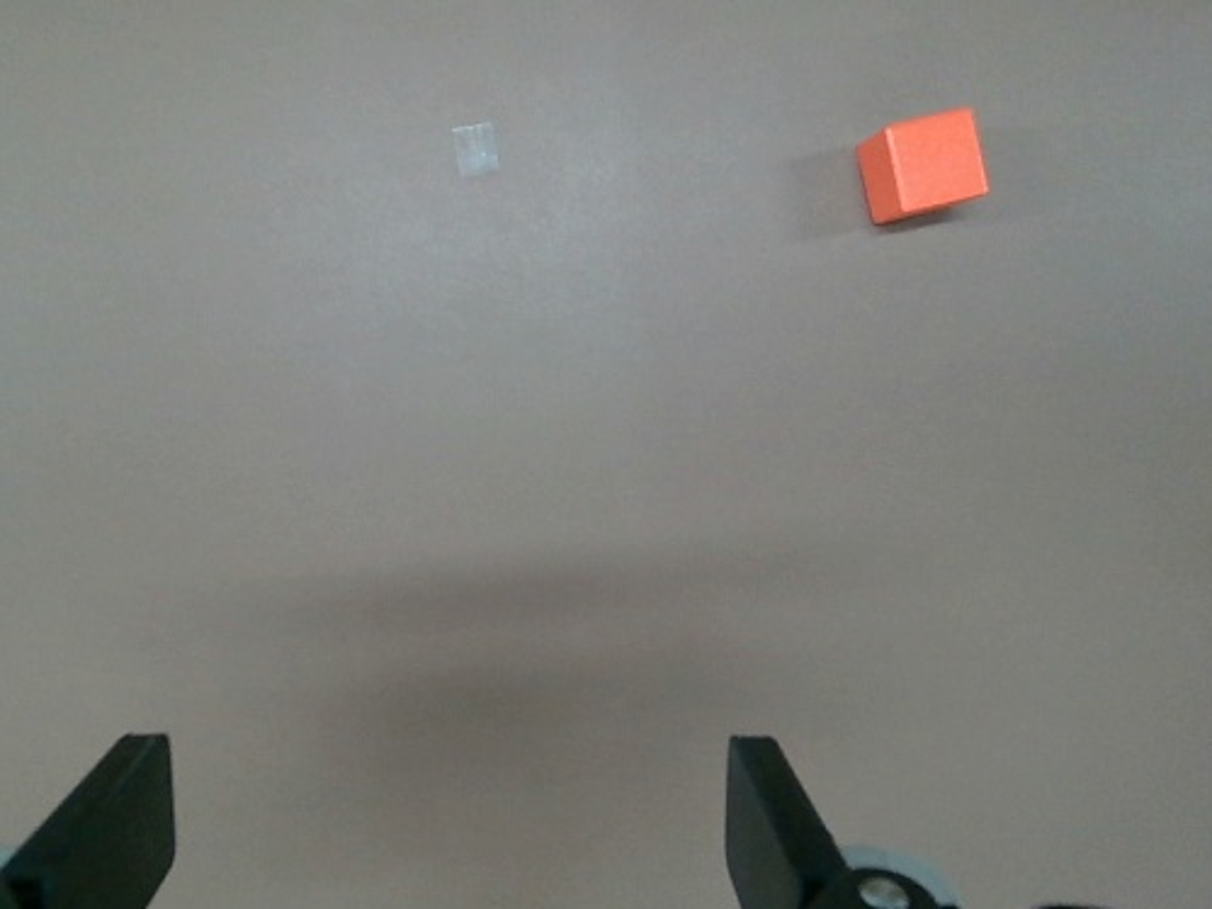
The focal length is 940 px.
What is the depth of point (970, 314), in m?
0.566
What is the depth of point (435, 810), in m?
0.586
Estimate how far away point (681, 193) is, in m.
0.565
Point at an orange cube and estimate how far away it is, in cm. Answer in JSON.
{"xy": [924, 164], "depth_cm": 51.8}
